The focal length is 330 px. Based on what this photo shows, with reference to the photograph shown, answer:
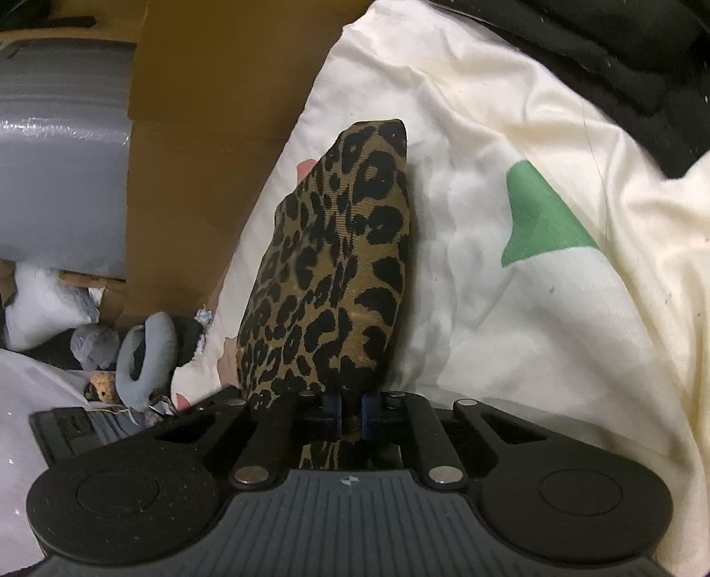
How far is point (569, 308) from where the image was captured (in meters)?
0.08

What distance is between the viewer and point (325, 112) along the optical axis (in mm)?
265

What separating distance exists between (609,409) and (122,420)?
1096 millimetres

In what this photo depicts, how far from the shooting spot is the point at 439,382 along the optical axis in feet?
0.44

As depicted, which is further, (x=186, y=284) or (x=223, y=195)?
(x=186, y=284)

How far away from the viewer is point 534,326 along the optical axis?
0.10 metres

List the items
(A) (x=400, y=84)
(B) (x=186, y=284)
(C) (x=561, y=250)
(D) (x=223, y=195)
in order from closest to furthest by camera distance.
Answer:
(C) (x=561, y=250)
(A) (x=400, y=84)
(D) (x=223, y=195)
(B) (x=186, y=284)

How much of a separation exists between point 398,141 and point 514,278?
0.08 metres

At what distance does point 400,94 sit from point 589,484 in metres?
0.22

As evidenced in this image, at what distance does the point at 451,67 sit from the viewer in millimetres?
142

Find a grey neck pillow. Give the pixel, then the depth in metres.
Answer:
(147, 355), 0.724 metres

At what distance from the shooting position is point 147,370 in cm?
71.5

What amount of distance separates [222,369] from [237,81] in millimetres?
416

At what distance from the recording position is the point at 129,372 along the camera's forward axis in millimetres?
790

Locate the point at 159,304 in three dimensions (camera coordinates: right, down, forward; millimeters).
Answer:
(-536, -9, 756)

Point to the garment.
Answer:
(333, 266)

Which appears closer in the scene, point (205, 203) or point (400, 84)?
point (400, 84)

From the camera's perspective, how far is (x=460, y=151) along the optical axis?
0.455 feet

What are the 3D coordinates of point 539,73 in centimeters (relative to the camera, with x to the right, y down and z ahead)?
(7.7, -10.0, 9.6)
